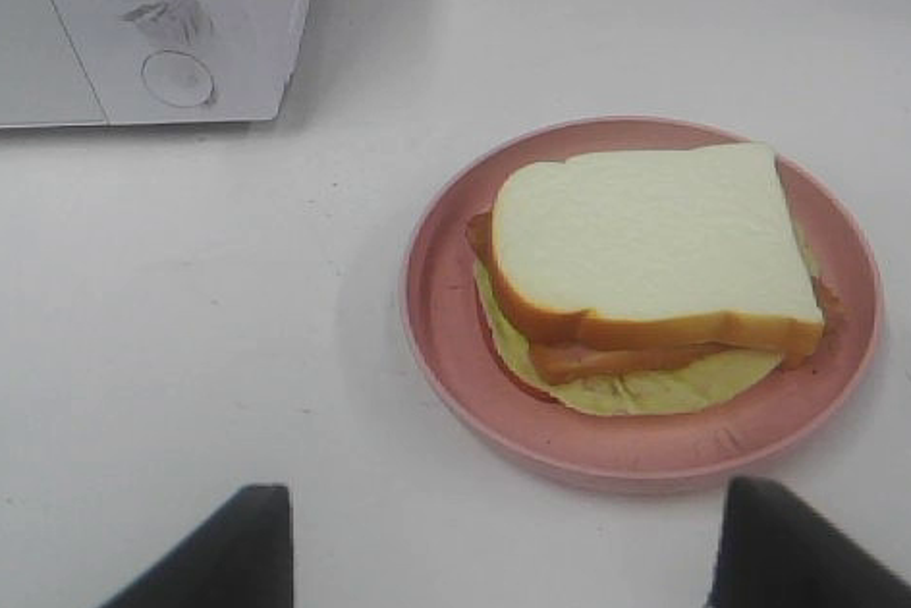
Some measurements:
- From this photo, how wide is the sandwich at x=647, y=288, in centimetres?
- about 13.7 centimetres
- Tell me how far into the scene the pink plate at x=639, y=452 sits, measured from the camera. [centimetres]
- about 39.6 centimetres
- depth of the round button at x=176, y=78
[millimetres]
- about 501 millimetres
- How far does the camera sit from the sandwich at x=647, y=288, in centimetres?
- about 39.3 centimetres
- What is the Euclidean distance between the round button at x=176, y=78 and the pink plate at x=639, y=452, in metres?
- about 0.305 metres
